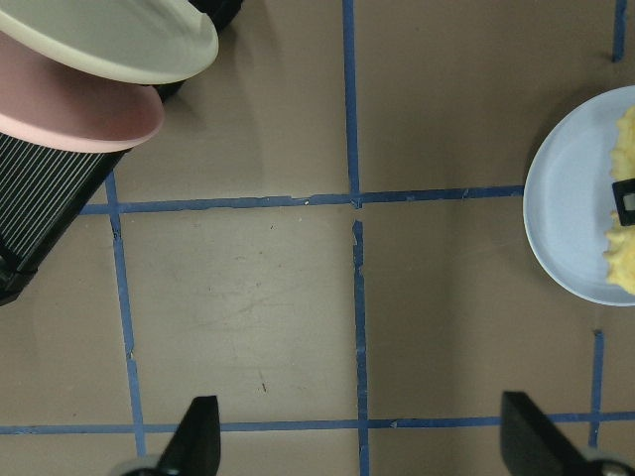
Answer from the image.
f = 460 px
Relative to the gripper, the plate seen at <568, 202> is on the right.
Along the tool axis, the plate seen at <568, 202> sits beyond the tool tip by 28.8 cm.
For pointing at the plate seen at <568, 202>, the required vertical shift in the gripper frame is up.
